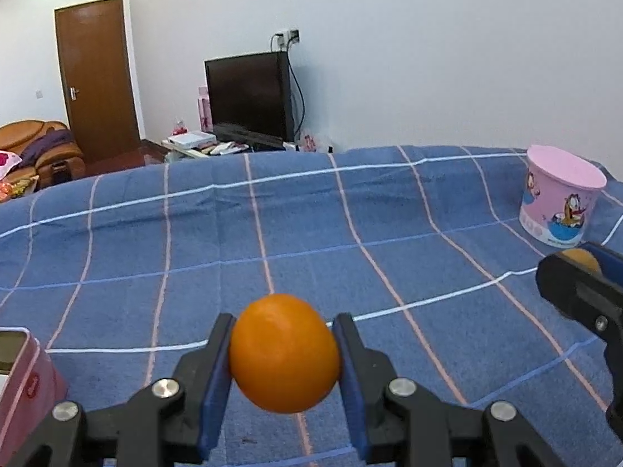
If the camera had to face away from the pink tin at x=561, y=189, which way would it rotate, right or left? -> left
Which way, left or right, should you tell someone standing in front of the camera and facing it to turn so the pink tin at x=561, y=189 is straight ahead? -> left
